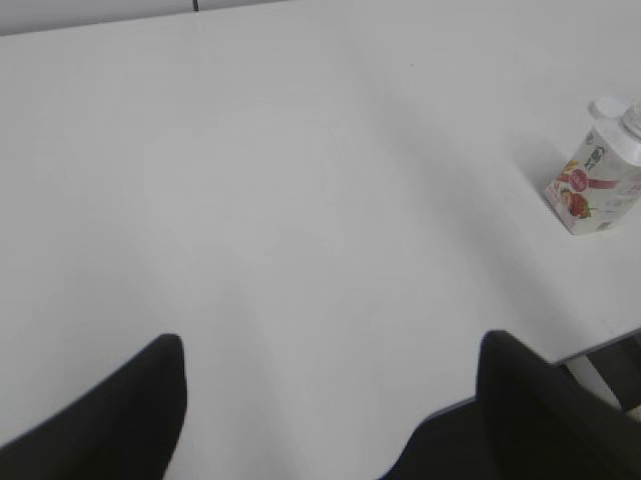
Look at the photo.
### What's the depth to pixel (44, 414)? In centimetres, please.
33

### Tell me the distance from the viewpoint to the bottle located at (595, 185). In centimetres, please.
40

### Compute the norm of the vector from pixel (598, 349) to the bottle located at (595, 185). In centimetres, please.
13

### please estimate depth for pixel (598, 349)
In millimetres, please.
372

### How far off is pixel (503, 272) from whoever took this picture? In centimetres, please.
42

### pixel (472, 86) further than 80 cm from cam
no

